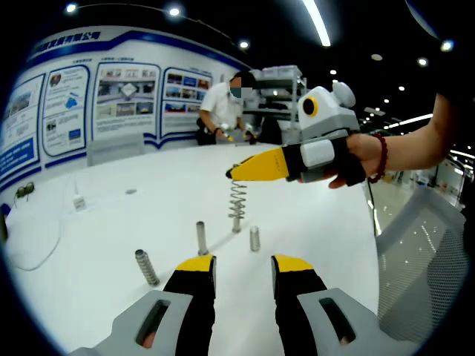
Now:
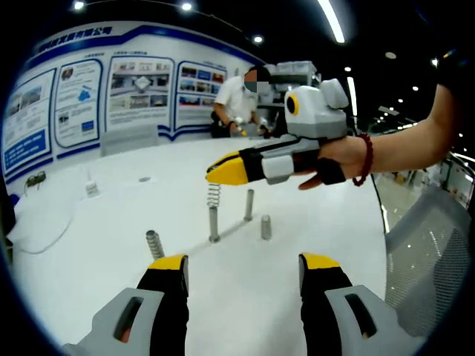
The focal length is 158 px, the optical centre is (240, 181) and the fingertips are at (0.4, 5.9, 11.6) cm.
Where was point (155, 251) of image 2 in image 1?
[145, 270]
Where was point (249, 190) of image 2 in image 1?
[238, 202]
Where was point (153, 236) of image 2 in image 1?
[142, 256]
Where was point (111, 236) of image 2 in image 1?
[102, 254]
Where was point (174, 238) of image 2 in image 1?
[163, 254]
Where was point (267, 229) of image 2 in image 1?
[256, 240]
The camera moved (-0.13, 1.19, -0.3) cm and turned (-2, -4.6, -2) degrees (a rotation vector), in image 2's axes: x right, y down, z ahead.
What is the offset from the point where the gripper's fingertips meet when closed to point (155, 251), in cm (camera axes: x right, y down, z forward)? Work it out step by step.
Same point in image 1: (145, 270)
Lens distortion: too large to triangulate
Estimated depth ≈ 14.8 cm
Right of the camera ≈ -9.7 cm
Down from the camera ≈ 8.0 cm
Offset = (right, down, depth) - fingertips = (-9.7, 8.0, 14.8) - (0.4, 5.9, 11.6) = (-10.1, 2.1, 3.2) cm
Is that point where the fingertips would close? no
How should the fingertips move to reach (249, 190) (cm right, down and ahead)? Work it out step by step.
Same point in image 1: (238, 202)
Lens distortion: small
Without the rotation = (238, 202) rotated by (2, 4.6, 2) degrees = (250, 197)
Parallax in y = 197 - 190 = 7 px, too small to triangulate
Estimated depth ≈ 26.4 cm
Right of the camera = (x - centre x) × depth / focal length = (249 - 240) × 26.4 / 158 = 1.5 cm
Down from the camera = (y - centre y) × depth / focal length = (190 - 181) × 26.4 / 158 = 1.5 cm
Offset = (right, down, depth) - fingertips = (1.5, 1.5, 26.4) - (0.4, 5.9, 11.6) = (1.1, -4.4, 14.8) cm
Is that point where the fingertips would close? no
